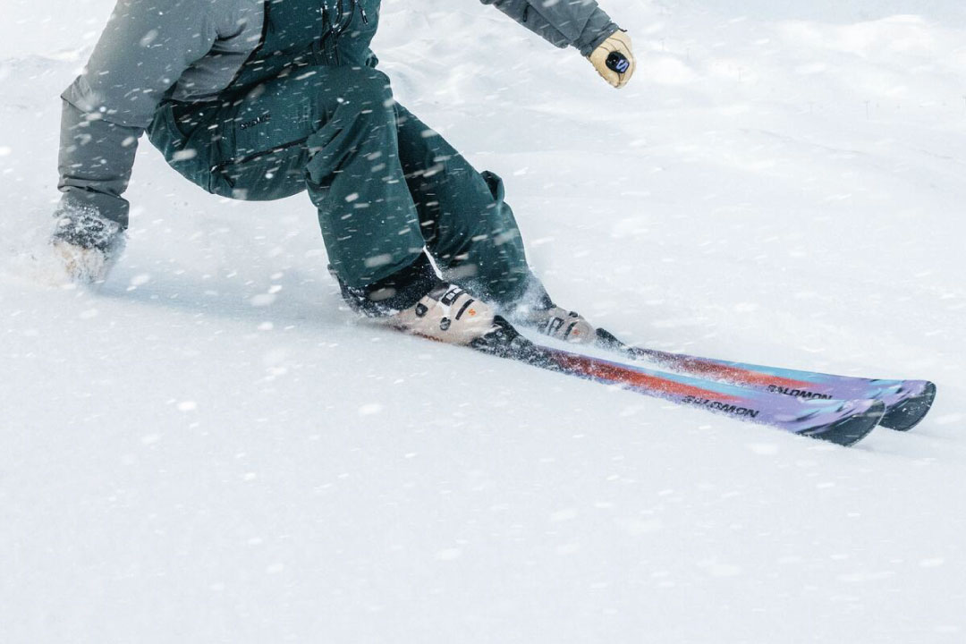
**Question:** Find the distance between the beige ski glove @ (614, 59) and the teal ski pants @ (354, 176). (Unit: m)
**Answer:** approx 0.774 meters

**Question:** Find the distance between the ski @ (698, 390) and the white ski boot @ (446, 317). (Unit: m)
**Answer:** approx 0.584 meters

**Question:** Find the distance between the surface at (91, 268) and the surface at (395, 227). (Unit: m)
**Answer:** approx 0.649 meters

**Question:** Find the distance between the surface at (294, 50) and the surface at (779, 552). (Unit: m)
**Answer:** approx 1.528 meters

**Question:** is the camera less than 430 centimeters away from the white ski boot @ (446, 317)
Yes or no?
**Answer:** Yes

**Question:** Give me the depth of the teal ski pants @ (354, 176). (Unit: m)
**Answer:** Maybe 2.451 meters.

